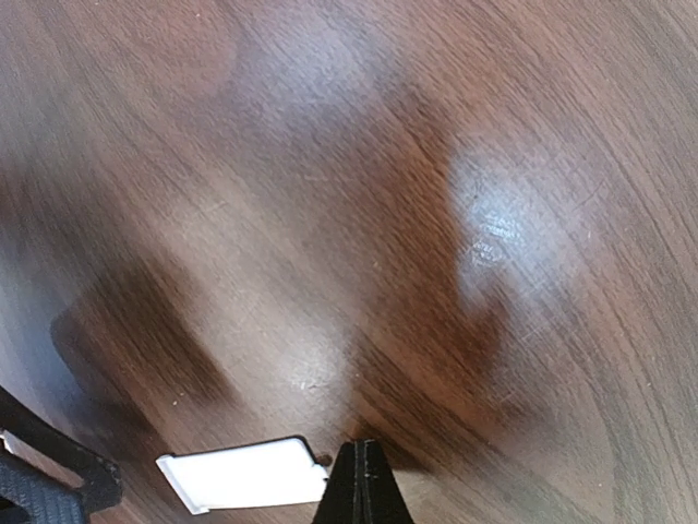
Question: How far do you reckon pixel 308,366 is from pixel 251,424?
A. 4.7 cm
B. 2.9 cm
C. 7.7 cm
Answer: B. 2.9 cm

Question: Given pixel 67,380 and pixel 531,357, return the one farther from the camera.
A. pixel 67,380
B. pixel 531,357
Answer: A. pixel 67,380

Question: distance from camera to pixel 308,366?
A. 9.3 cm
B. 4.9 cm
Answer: A. 9.3 cm

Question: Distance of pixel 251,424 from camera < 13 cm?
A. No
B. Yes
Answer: B. Yes

